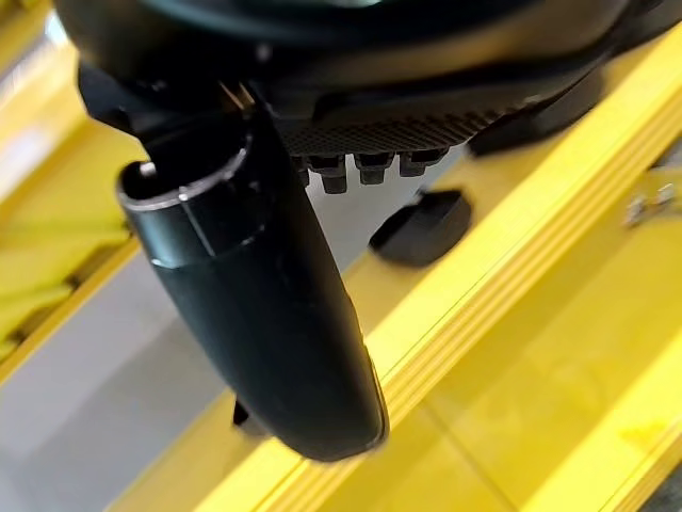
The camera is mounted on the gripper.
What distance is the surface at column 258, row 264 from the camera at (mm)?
57

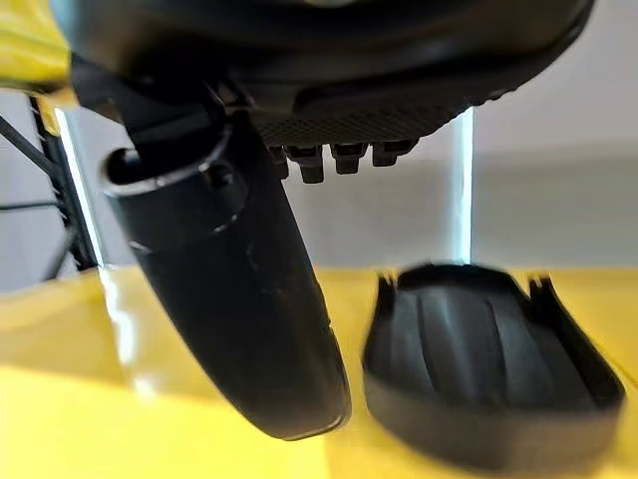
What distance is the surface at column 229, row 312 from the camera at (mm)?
63

